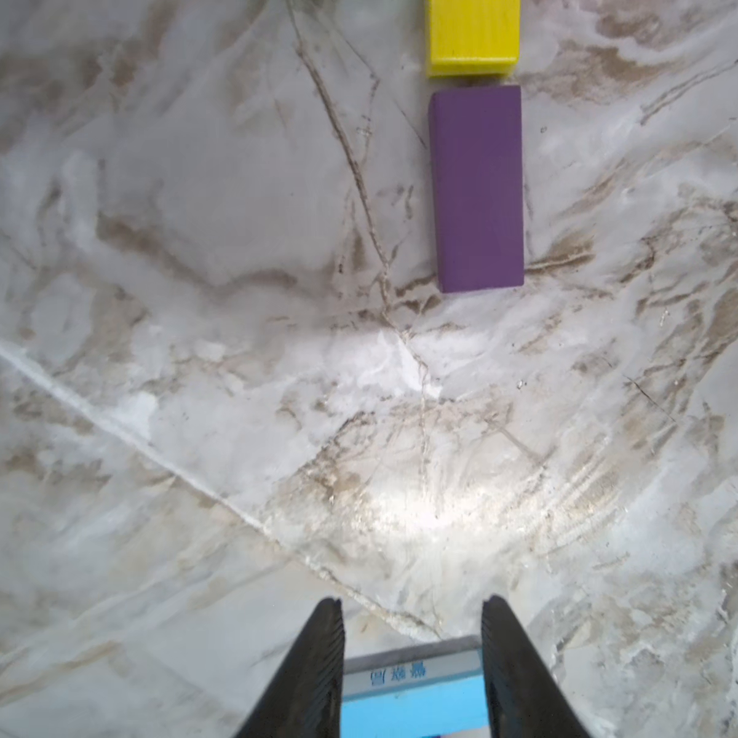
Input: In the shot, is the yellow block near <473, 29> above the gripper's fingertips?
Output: Yes.
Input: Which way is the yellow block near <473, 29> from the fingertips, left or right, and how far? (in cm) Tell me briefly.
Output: 1.9 cm to the right, more or less.
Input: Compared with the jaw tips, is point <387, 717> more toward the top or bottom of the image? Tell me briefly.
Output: Point <387, 717> is nearer the bottom of the image than the jaw tips.
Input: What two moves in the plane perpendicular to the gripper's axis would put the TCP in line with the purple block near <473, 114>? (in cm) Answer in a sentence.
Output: The gripper should go 1.9 cm to the right and 10.0 cm up.
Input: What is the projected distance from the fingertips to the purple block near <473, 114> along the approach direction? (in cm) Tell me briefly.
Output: Estimated 9.5 cm.
